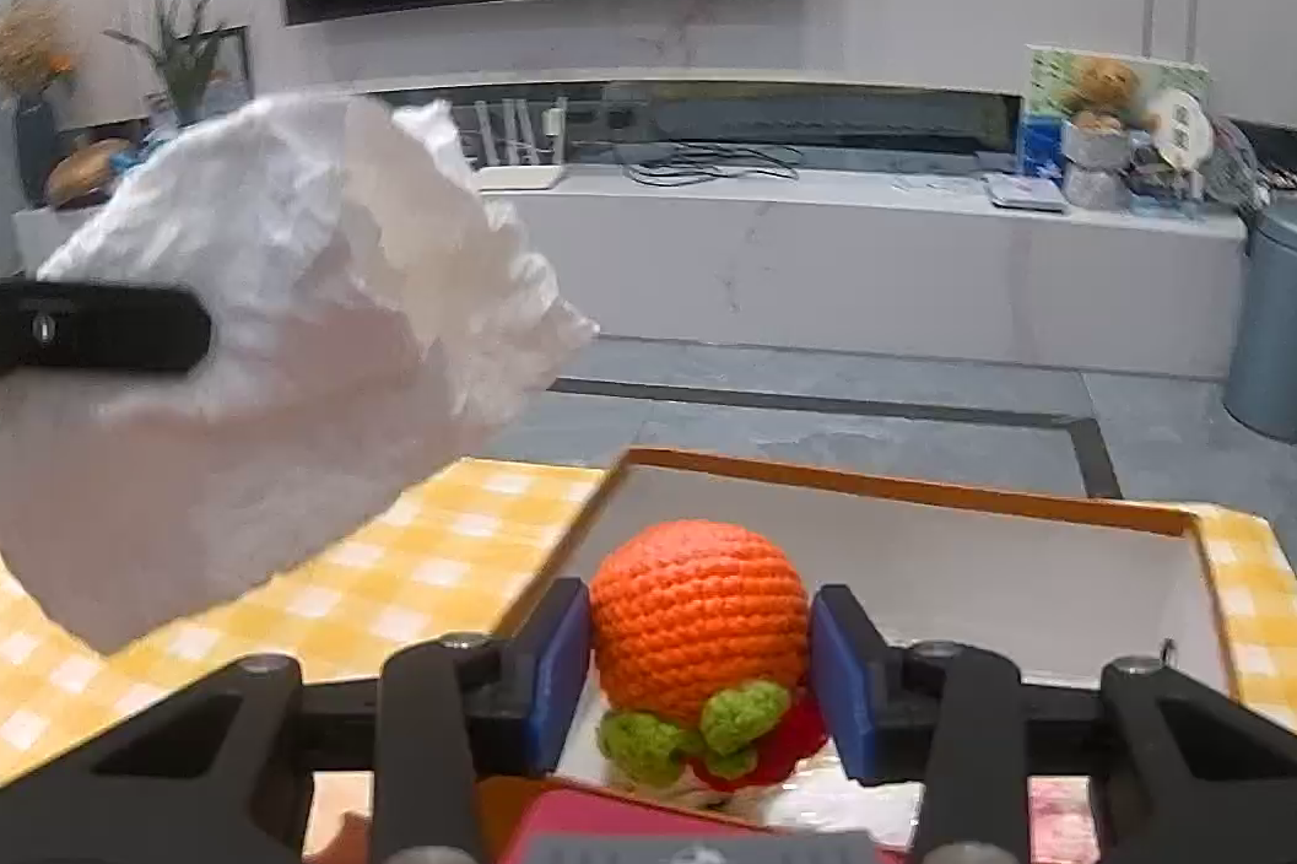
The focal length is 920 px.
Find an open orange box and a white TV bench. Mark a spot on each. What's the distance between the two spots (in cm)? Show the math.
Open orange box: at (903, 500), depth ~ 43.2 cm
White TV bench: at (842, 260), depth ~ 169.8 cm
Gap across the image ~ 33.0 cm
Depth gap = 169.8 - 43.2 = 126.6 cm
Total distance = sqrt(gap across the image**2 + depth gap**2) = sqrt(33.0**2 + 126.6**2) = 130.8 cm
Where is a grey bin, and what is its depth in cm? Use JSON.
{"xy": [1296, 322], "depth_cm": 135.2}
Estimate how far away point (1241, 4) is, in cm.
152.0
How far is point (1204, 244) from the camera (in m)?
1.53
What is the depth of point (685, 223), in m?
1.73
